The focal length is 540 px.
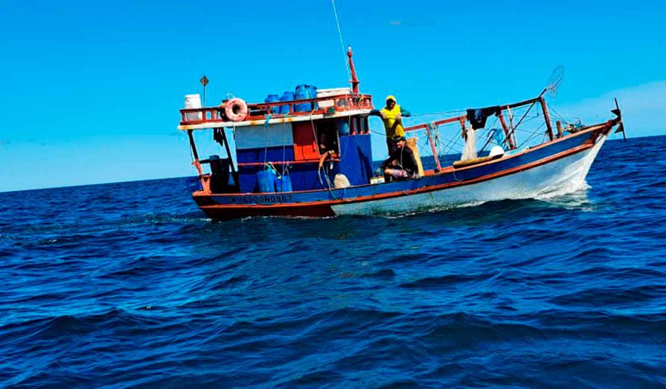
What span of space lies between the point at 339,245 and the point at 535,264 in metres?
4.66

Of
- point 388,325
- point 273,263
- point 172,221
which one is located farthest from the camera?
point 172,221

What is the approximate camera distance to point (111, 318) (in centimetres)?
790

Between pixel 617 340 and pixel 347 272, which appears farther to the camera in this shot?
pixel 347 272

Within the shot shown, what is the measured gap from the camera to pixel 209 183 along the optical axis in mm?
19406

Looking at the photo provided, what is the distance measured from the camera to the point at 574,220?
39.6 feet

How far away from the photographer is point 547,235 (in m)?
10.8

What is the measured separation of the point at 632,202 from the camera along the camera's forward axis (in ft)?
47.1

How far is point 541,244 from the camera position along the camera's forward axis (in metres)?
10.1

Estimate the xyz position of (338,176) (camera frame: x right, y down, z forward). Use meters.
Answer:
(0.16, -0.56, 16.73)

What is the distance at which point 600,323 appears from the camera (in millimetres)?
5773

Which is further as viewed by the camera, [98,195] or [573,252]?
[98,195]

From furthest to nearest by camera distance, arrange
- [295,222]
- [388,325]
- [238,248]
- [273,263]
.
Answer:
[295,222] → [238,248] → [273,263] → [388,325]

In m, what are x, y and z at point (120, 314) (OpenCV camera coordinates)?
(-3.14, 1.76, 8.02)

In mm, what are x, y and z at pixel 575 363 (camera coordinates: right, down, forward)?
(2193, 1524, 4922)

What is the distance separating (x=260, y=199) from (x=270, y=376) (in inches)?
474

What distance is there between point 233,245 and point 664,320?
32.5 ft

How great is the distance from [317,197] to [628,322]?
37.2 feet

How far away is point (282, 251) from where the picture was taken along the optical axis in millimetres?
12055

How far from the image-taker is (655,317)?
18.8ft

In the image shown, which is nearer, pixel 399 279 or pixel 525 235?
pixel 399 279

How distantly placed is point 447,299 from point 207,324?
3194 mm

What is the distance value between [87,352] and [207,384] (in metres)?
2.17
